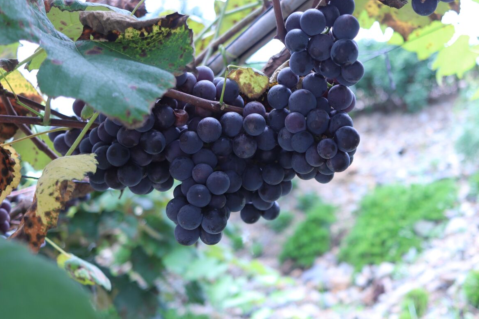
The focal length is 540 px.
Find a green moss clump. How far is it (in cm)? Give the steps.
Pixel: (394, 220)
Endpoints: (340, 258), (452, 181)
Span in pixels = √((452 - 340)² + (258 - 181)²) = 136 px
Actual span ≈ 48.3 cm
Distance from the camera = focal length × actual span / span in pixels = 540 × 48.3 / 136 = 191.8 cm
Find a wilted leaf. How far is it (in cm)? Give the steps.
Pixel: (143, 37)
Endpoints: (80, 21), (192, 49)
Span in pixels = √((192 - 80)² + (49 - 21)²) = 115 px
Actual span ≈ 6.9 cm
Distance from the camera = focal length × actual span / span in pixels = 540 × 6.9 / 115 = 32.4 cm
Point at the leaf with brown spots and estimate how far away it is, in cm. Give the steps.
Pixel: (52, 197)
Endpoints: (24, 240), (80, 155)
Span in pixels = √((80 - 24)² + (240 - 155)²) = 102 px
Actual span ≈ 6.7 cm
Distance from the camera = focal length × actual span / span in pixels = 540 × 6.7 / 102 = 35.5 cm
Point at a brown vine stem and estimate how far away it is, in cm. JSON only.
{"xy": [199, 101], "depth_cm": 35.8}
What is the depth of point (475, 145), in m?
2.094
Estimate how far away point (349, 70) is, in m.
0.349
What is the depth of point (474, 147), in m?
2.100
